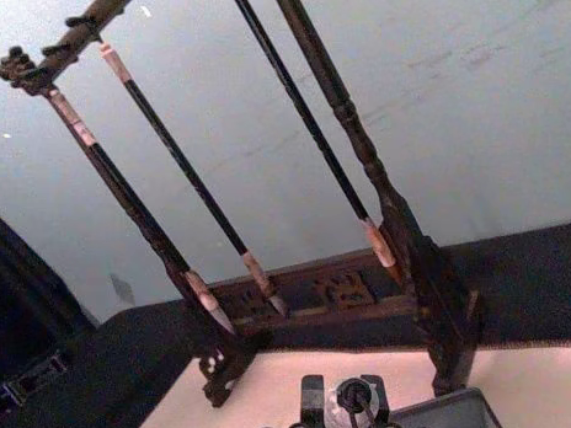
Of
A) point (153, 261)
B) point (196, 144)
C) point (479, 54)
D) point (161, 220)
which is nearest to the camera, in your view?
point (479, 54)

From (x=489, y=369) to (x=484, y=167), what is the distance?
0.193m

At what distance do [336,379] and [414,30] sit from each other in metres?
0.304

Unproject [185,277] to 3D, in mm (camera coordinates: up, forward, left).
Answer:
(-61, 466, 95)

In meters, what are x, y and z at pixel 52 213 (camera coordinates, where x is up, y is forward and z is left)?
(0.000, 0.908, 0.422)

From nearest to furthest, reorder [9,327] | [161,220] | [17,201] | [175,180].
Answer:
[175,180] < [161,220] < [17,201] < [9,327]

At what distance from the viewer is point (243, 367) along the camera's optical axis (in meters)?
0.508

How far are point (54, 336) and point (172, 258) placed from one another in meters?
0.738

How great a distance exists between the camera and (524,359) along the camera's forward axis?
1.027 feet

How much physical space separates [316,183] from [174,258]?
0.610ft

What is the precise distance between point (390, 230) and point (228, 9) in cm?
29.6

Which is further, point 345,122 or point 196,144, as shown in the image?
point 196,144

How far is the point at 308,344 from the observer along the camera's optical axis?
486 mm

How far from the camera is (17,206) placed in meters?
0.961

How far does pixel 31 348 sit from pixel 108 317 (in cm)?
16.5

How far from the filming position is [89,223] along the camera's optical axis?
2.832ft

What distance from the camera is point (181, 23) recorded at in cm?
52.1

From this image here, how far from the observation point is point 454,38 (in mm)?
390

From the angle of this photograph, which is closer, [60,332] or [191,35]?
[191,35]

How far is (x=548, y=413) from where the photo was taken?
10.59 inches

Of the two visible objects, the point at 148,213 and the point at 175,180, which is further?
the point at 175,180

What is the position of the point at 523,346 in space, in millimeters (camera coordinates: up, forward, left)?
(-92, 322, -166)

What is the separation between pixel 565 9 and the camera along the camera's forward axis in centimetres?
34.0
